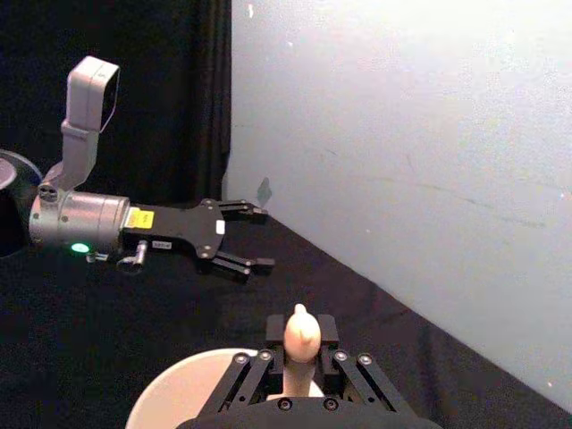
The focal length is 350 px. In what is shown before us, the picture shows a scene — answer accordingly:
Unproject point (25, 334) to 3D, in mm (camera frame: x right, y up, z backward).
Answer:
(-272, -126, -367)

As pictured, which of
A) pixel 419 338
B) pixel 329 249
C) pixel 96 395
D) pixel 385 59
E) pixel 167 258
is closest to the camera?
pixel 96 395

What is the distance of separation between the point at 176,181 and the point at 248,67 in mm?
367

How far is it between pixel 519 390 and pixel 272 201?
0.57m

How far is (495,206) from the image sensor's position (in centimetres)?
40.2

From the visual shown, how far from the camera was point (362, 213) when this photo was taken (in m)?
0.58

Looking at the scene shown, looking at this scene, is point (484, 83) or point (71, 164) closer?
point (71, 164)

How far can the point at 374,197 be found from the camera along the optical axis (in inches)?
21.90

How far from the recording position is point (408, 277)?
0.51 meters

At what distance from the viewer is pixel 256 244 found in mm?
663

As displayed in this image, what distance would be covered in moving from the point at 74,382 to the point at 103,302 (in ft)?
0.43

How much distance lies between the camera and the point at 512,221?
388 mm

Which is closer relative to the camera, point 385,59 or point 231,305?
point 231,305

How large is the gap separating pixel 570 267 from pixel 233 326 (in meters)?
0.36

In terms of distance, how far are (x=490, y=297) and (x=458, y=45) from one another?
30.5cm

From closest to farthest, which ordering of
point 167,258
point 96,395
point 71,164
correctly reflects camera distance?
point 71,164 → point 96,395 → point 167,258

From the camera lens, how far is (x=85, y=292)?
45.2cm

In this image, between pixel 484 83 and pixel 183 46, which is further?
pixel 183 46

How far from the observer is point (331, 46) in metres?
0.60

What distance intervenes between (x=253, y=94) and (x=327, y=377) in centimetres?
79.3

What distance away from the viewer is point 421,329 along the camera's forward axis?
45.4 centimetres

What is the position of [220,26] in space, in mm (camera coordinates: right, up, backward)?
(-161, 477, -883)

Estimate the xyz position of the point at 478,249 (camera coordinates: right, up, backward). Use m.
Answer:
(0.235, -0.042, -0.423)
